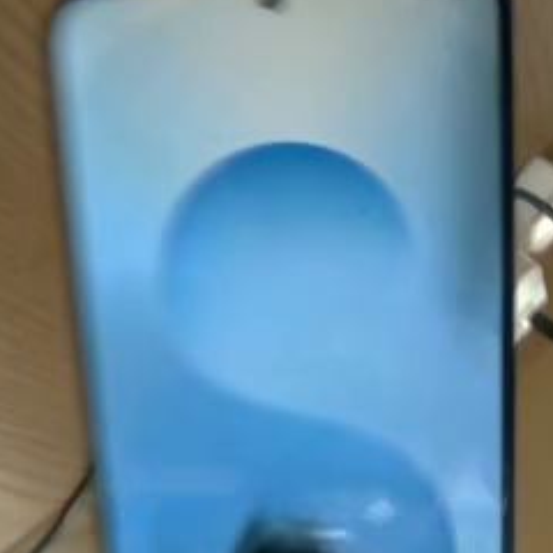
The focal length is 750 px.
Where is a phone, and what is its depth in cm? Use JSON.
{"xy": [284, 95], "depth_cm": 11.3}
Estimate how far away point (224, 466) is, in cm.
12.8
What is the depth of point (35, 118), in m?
0.202
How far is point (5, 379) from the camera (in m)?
0.266
